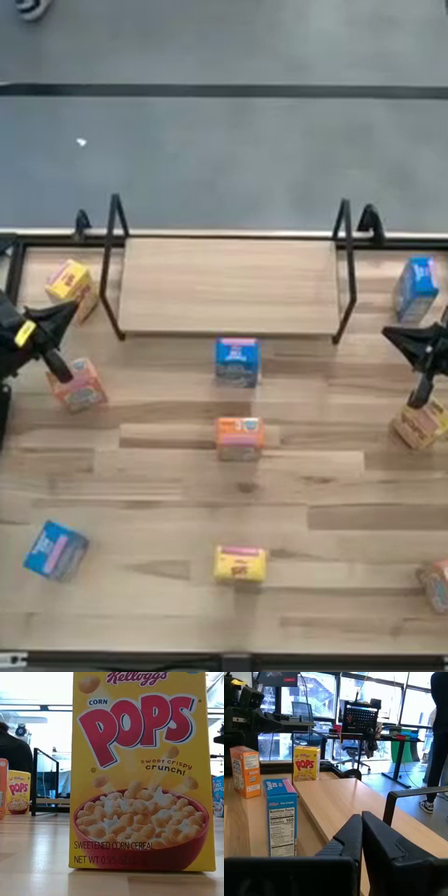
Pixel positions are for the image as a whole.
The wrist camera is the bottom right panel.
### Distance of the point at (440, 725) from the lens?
2.02 m

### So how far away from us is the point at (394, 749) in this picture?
3.62 m

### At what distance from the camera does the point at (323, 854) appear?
0.06 m

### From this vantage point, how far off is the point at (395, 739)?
2.94 m

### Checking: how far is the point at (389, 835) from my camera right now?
0.07 m

